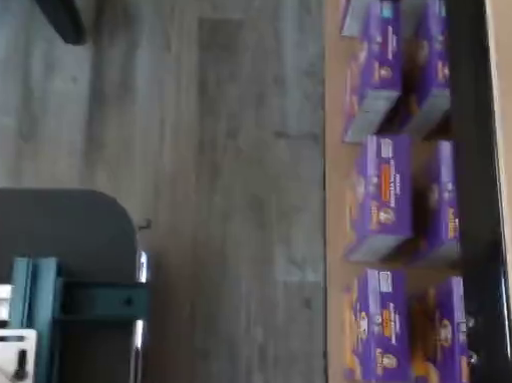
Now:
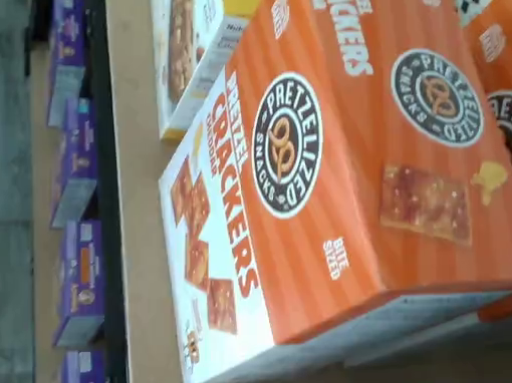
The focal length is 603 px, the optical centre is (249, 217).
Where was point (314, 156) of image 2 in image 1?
out of view
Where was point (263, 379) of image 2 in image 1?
out of view
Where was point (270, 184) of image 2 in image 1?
out of view
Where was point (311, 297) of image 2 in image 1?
out of view
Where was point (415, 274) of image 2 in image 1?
out of view
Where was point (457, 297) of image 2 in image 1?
out of view
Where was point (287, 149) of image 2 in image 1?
out of view
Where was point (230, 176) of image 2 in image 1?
out of view
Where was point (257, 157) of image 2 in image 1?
out of view
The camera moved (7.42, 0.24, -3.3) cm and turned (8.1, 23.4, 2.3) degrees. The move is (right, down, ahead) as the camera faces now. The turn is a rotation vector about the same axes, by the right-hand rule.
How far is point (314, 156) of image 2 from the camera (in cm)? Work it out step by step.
In image 1: out of view, so can't triangulate
Estimated depth ≈ 21.7 cm
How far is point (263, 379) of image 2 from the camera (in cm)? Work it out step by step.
In image 1: out of view, so can't triangulate
Estimated depth ≈ 36.0 cm
